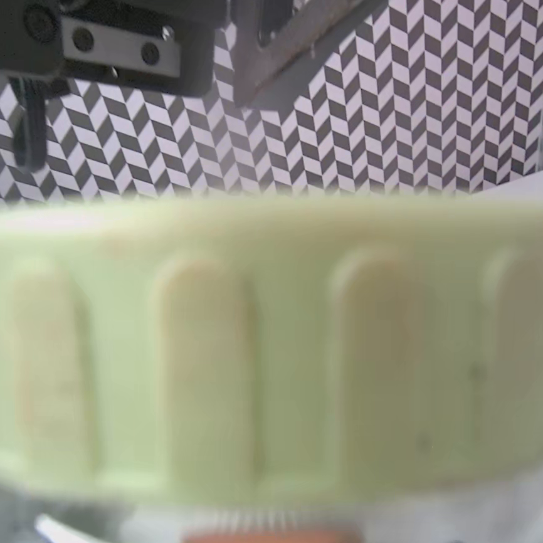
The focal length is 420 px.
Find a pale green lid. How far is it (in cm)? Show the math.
Location: (262, 350)
Endpoints: (248, 200), (255, 504)
Size in pixels = √((255 − 248)² + (504 − 200)²) = 304 px
True size ≈ 2.6 cm
Distance = focal length × true size ÷ size in pixels = 420 × 2.6 ÷ 304 = 3.6 cm
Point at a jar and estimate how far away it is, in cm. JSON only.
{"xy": [254, 411], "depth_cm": 3.8}
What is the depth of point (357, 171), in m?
0.643
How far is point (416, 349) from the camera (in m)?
0.039
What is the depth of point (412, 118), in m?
0.624
